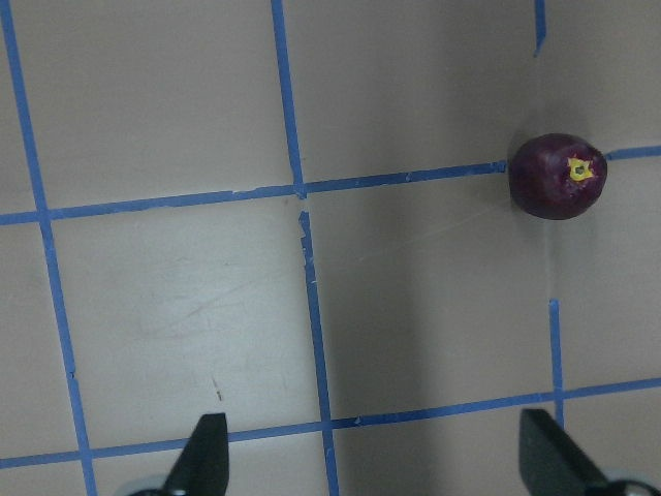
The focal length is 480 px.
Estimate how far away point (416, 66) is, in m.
0.444
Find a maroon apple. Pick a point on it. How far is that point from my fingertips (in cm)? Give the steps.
Where the fingertips would meet: pixel (370, 421), depth ≈ 16.0 cm
Maroon apple: pixel (556, 173), depth ≈ 39.3 cm
Ahead = object depth − fingertip depth = 39.3 − 16.0 = 23.3 cm
Right of the fingertips ≈ 17.1 cm
Down from the fingertips ≈ -12.1 cm
Straight-line distance = √(ahead² + right² + down²) = √(23.3² + 17.1² + (-12.1)²) = 31.3 cm
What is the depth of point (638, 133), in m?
0.464
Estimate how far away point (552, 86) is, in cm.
45.4
